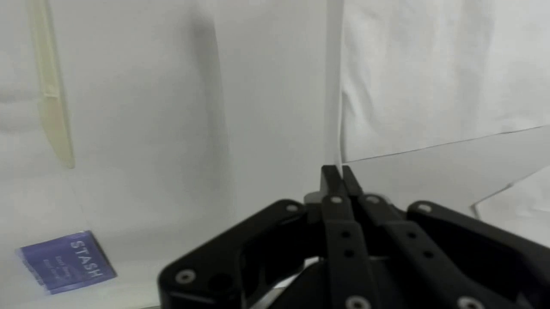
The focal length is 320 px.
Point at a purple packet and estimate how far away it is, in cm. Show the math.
Pixel: (66, 262)
Endpoints: (31, 272), (105, 253)
Span in the image = sqrt((105 - 31)^2 + (272 - 253)^2) = 76 px
Real span: about 8.2 cm
Distance from the camera = focal length * real span / span in the image = 320 * 8.2 / 76 = 34.5 cm
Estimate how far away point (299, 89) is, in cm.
27.5
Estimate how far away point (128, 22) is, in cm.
24.1
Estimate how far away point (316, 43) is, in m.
0.259
